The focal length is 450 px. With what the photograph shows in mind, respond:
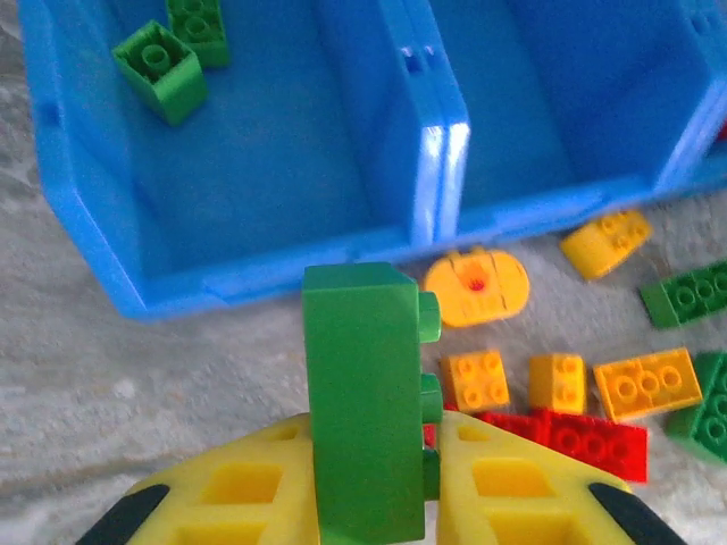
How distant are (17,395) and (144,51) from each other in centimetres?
19.7

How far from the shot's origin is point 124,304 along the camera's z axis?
7.71 inches

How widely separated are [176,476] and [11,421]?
234 millimetres

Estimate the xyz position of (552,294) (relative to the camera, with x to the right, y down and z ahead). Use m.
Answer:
(0.122, 0.014, 0.296)

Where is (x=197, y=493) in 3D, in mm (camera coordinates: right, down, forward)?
(-24, 31, 62)

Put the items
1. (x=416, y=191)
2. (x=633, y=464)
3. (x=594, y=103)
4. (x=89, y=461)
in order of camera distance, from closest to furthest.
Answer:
(x=416, y=191), (x=89, y=461), (x=633, y=464), (x=594, y=103)

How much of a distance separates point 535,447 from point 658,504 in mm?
276

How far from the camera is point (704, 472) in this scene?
0.928 ft

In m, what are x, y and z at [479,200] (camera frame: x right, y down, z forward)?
(0.075, -0.049, 0.300)

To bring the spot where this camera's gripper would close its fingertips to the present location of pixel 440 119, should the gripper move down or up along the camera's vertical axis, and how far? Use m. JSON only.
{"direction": "up", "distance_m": 0.098}

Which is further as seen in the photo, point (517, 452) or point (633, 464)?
point (633, 464)

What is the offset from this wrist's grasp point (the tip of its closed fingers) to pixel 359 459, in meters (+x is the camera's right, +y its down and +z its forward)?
(-0.003, -0.002, -0.014)

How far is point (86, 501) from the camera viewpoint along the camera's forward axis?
22.8cm

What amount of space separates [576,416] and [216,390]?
0.676 ft

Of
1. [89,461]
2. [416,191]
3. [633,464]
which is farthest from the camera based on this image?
[633,464]

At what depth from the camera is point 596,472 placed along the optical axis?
0.214 ft

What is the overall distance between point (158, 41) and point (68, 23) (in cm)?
6.2

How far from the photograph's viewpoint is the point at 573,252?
29.9 centimetres

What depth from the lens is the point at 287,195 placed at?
10.98 inches

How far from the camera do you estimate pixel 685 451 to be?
0.28 m

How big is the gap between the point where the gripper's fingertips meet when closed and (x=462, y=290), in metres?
0.17

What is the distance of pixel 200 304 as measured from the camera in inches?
8.59

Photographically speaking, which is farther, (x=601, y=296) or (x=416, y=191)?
(x=601, y=296)

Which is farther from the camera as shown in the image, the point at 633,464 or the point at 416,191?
the point at 633,464

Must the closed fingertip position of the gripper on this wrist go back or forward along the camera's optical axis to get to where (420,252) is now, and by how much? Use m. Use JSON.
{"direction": "forward", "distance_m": 0.151}

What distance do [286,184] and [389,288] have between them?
0.717ft

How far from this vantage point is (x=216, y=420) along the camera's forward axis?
24.7 centimetres
